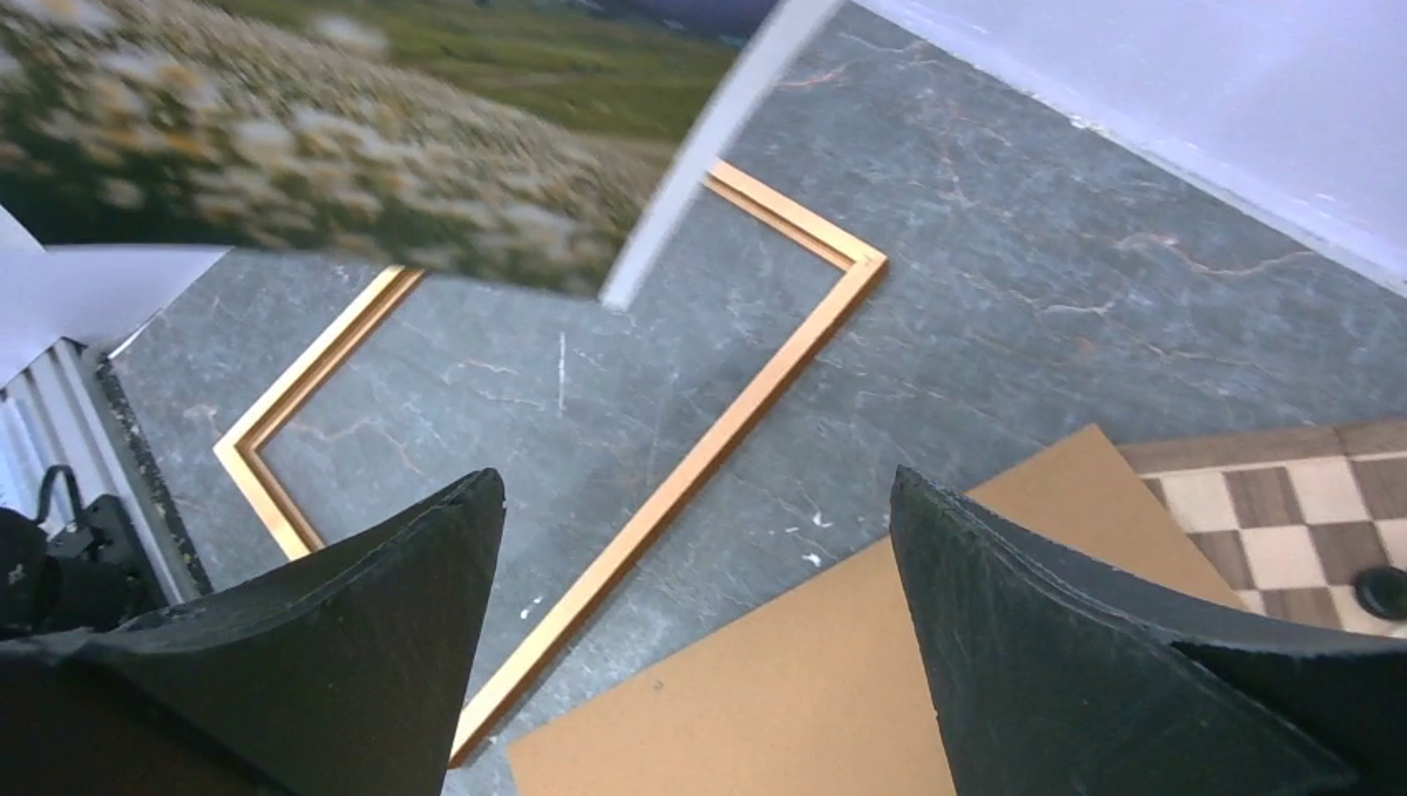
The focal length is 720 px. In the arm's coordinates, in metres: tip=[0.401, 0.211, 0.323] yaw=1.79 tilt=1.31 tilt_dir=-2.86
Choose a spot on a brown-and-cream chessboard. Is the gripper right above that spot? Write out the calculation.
Brown-and-cream chessboard: pixel (1286, 504)
Spot straight below the gripper: (819, 630)
Error right in the picture ~ 0.243 m
Error up in the picture ~ 0.051 m
Picture right, in the arm's axes = (cos(yaw), sin(yaw)) = (cos(1.79), sin(1.79)) = (-0.217, 0.976)
Picture up, in the arm's axes = (-sin(yaw), cos(yaw)) = (-0.976, -0.217)
Move = error right * picture right + error up * picture up = 0.243 * (-0.217, 0.976) + 0.051 * (-0.976, -0.217) = (-0.103, 0.226) m
New position = tip + move = (0.401, 0.211) + (-0.103, 0.226) = (0.298, 0.437) m
Distance to move = sqrt((-0.103)**2 + 0.226**2) = 0.248 m
Lined up (within 0.02 m)? 0.248 >= 0.02, so no
